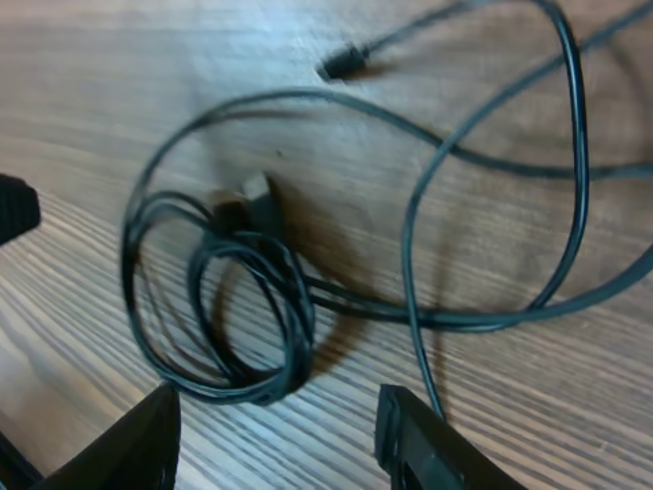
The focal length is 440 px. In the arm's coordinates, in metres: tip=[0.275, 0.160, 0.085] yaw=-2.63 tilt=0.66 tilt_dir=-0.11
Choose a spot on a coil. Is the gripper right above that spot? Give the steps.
Coil: pixel (297, 320)
Spot straight below the gripper: (415, 319)
Error right in the image ≈ -0.049 m
Error up in the image ≈ -0.005 m
Image right, in the arm's axes = (cos(yaw), sin(yaw)) = (cos(-2.63), sin(-2.63)) = (-0.872, -0.490)
Image up, in the arm's axes = (-sin(yaw), cos(yaw)) = (0.490, -0.872)
Move = error right × image right + error up × image up = -0.049 × (-0.872, -0.490) + (-0.005) × (0.490, -0.872) = (0.040, 0.028) m
New position = tip + move = (0.275, 0.160) + (0.040, 0.028) = (0.315, 0.188) m
Length of the move = √(0.040² + 0.028²) = 0.049 m
Lined up (within 0.02 m)? 0.049 ≥ 0.02, so no
